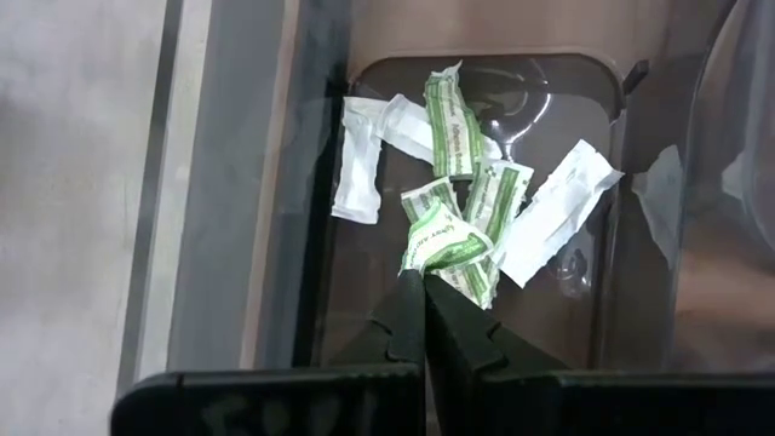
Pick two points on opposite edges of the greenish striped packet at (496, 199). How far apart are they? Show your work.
True size ≈ 2.0 cm
Edge pixels: (471, 190), (518, 207)
Size in the image = sqrt((518 - 471)^2 + (207 - 190)^2) = 50 px
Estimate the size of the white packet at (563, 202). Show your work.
True size ≈ 5.9 cm
Edge pixels: (506, 273), (601, 156)
Size in the image = sqrt((601 - 506)^2 + (273 - 156)^2) = 151 px
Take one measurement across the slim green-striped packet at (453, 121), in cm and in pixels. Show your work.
True size ≈ 1.9 cm
Edge pixels: (431, 125), (475, 119)
Size in the image = sqrt((475 - 431)^2 + (125 - 119)^2) = 44 px
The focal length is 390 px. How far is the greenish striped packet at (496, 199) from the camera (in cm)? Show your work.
Depth = focal length * true size / size in the image = 390 * 2.0 / 50 = 15.6 cm
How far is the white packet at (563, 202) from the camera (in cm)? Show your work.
Depth = focal length * true size / size in the image = 390 * 5.9 / 151 = 15.2 cm
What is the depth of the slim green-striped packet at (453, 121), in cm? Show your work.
Depth = focal length * true size / size in the image = 390 * 1.9 / 44 = 16.8 cm
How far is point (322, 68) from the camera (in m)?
0.188
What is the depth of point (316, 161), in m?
0.189
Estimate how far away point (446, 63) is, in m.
0.179
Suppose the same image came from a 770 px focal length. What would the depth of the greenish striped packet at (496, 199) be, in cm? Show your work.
Depth = focal length * true size / size in the image = 770 * 2.0 / 50 = 30.8 cm
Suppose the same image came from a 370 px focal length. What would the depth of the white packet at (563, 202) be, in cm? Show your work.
Depth = focal length * true size / size in the image = 370 * 5.9 / 151 = 14.5 cm
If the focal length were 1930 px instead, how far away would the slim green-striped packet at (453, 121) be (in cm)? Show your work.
Depth = focal length * true size / size in the image = 1930 * 1.9 / 44 = 83.3 cm
